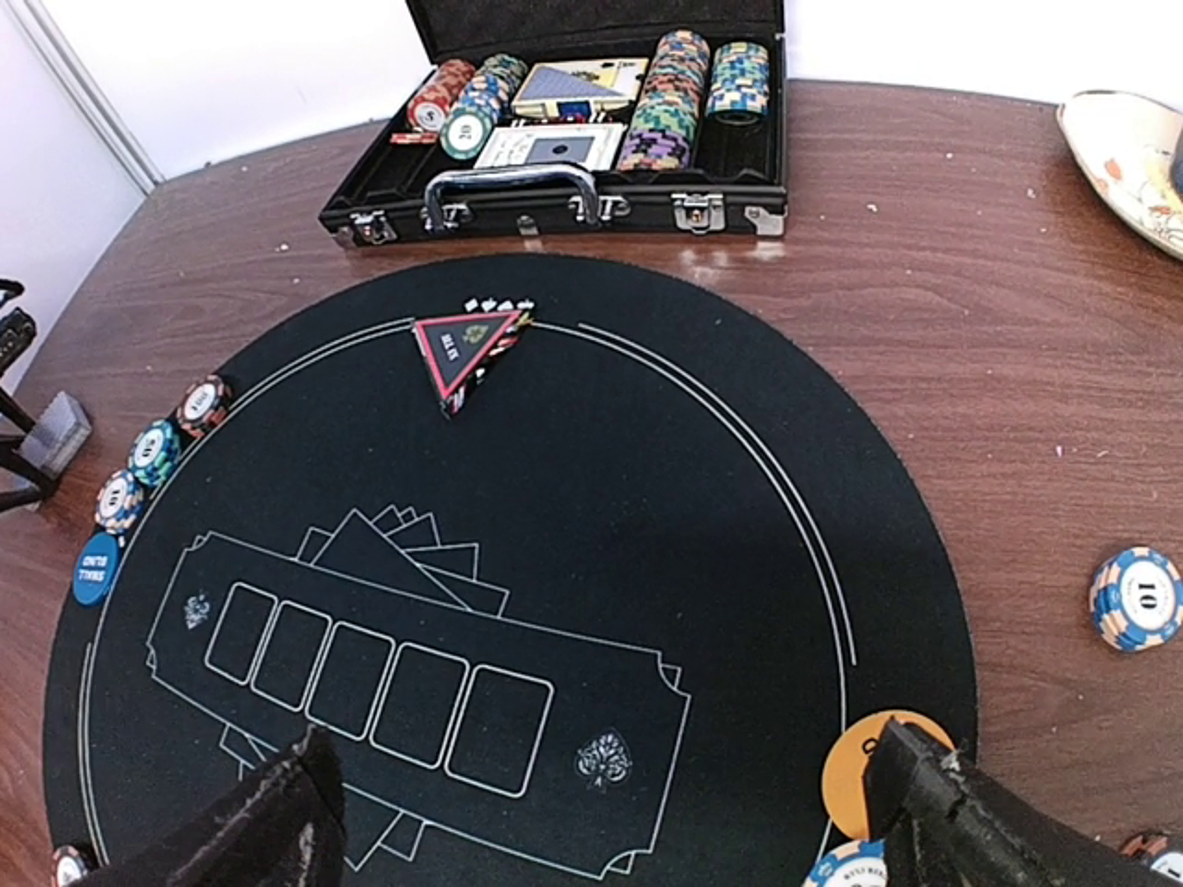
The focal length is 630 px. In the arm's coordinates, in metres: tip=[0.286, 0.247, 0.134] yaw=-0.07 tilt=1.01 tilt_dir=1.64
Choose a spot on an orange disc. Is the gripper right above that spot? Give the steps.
Orange disc: pixel (843, 799)
Going straight down, the gripper lands at: (687, 787)
Gap right in the picture ~ 0.054 m
Gap up in the picture ~ -0.010 m
Picture right, in the arm's axes = (cos(yaw), sin(yaw)) = (cos(-0.07), sin(-0.07)) = (0.998, -0.070)
Picture up, in the arm's axes = (-sin(yaw), cos(yaw)) = (0.070, 0.998)
Move = gap right * picture right + gap up * picture up = 0.054 * (0.998, -0.070) + (-0.010) * (0.070, 0.998) = (0.053, -0.014) m
Target = tip + move = (0.286, 0.247) + (0.053, -0.014) = (0.339, 0.233) m
Distance to move = sqrt(0.053**2 + (-0.014)**2) = 0.055 m
Lined up (within 0.02 m)? 0.055 >= 0.02, so no
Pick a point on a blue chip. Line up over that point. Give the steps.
Blue chip: pixel (97, 564)
Going straight down, the gripper lands at: (687, 787)
Gap right in the picture ~ -0.344 m
Gap up in the picture ~ 0.095 m
Picture right, in the arm's axes = (cos(yaw), sin(yaw)) = (cos(-0.07), sin(-0.07)) = (0.998, -0.070)
Picture up, in the arm's axes = (-sin(yaw), cos(yaw)) = (0.070, 0.998)
Move = gap right * picture right + gap up * picture up = -0.344 * (0.998, -0.070) + 0.095 * (0.070, 0.998) = (-0.337, 0.119) m
Target = tip + move = (0.286, 0.247) + (-0.337, 0.119) = (-0.051, 0.366) m
Distance to move = sqrt((-0.337)**2 + 0.119**2) = 0.357 m
Lined up already (within 0.02 m)? 0.357 >= 0.02, so no
